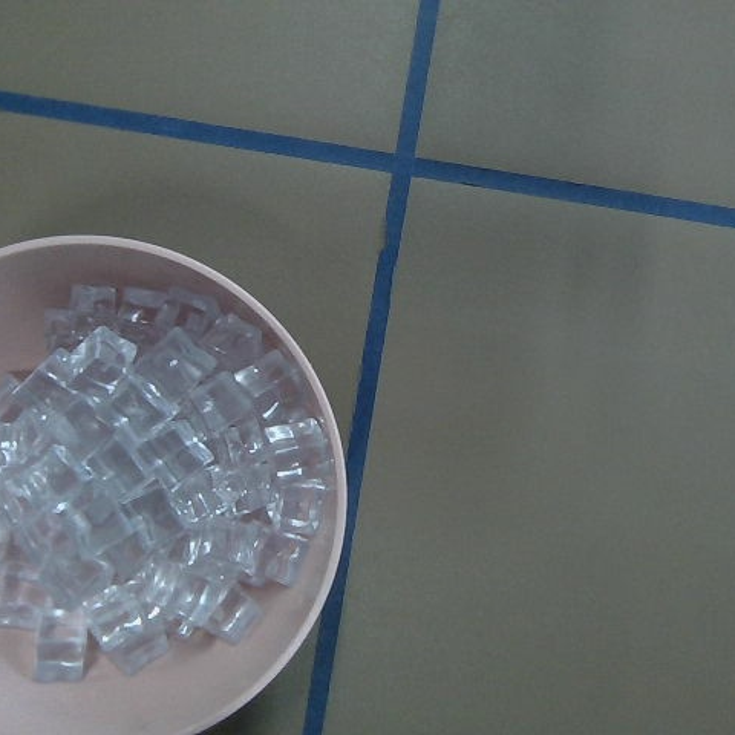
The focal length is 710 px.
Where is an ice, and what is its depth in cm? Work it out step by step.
Pixel: (63, 636)
Edge pixels: (58, 680), (63, 610)
Size in the image = sqrt((63 - 58)^2 + (680 - 610)^2) = 70 px
True size: about 3.0 cm
Depth = focal length * true size / size in the image = 710 * 3.0 / 70 = 30.4 cm
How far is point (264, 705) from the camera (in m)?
0.370
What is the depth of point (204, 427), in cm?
31.1
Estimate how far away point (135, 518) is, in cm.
31.4
